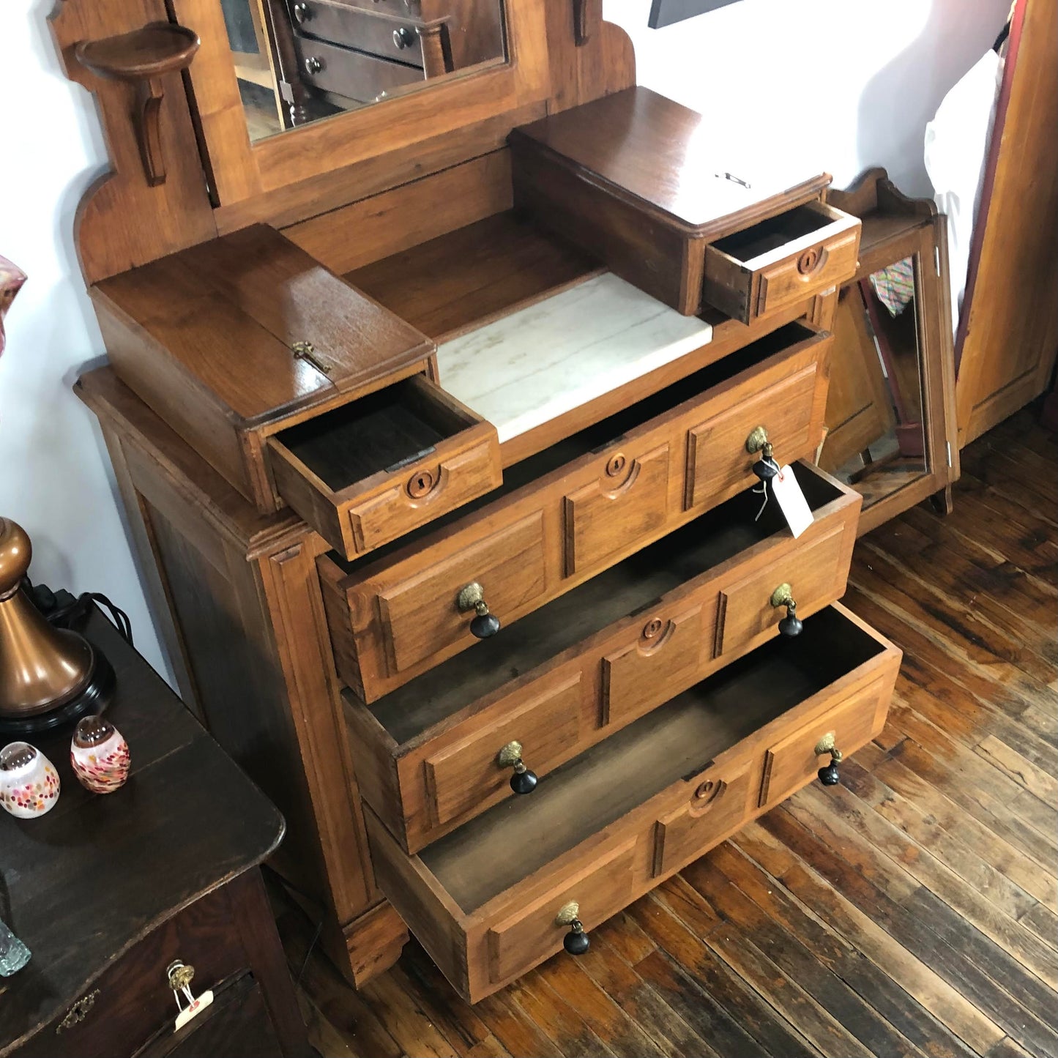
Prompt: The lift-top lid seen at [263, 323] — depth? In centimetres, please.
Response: That's 216.4 centimetres.

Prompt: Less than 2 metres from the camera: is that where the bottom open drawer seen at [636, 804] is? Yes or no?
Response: No.

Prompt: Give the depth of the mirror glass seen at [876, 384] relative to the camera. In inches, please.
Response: Roughly 129.3 inches.

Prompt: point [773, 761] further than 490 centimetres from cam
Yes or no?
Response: No.

